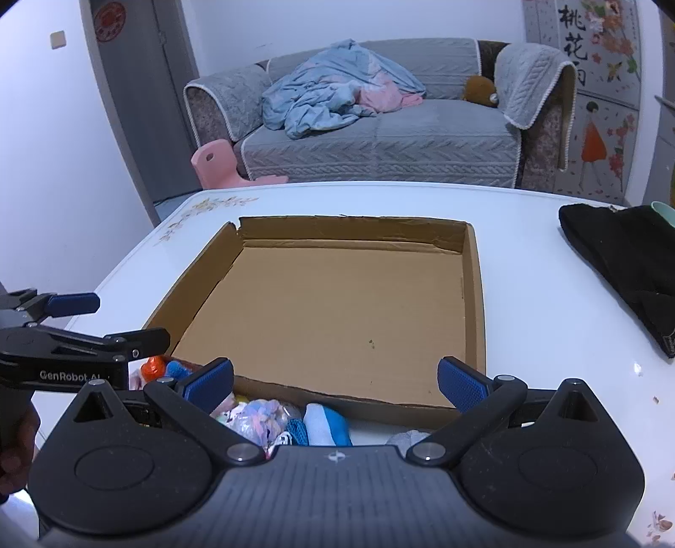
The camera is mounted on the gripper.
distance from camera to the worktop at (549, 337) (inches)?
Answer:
about 10.2 inches
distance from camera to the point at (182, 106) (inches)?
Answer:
about 68.0 inches
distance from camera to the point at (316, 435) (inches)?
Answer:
about 7.6 inches
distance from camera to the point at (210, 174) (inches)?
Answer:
about 44.4 inches
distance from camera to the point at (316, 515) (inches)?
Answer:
about 1.5 inches
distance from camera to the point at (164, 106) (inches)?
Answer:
about 66.7 inches
